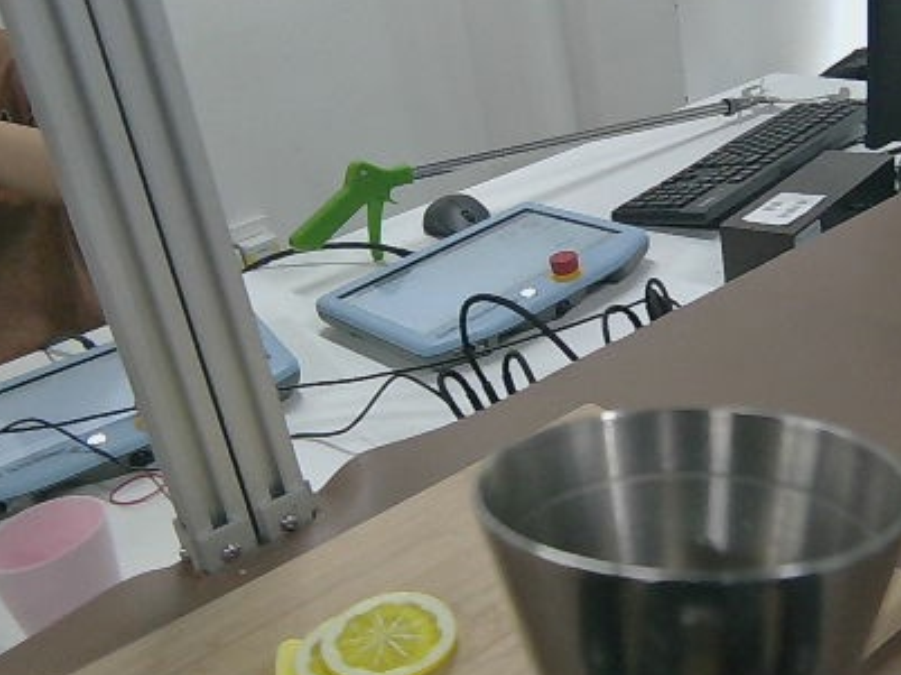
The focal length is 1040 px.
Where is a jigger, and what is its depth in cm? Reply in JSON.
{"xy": [693, 555], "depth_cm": 17.2}
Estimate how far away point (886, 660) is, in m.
0.430
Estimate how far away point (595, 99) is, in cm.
266.0
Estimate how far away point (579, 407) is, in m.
0.654
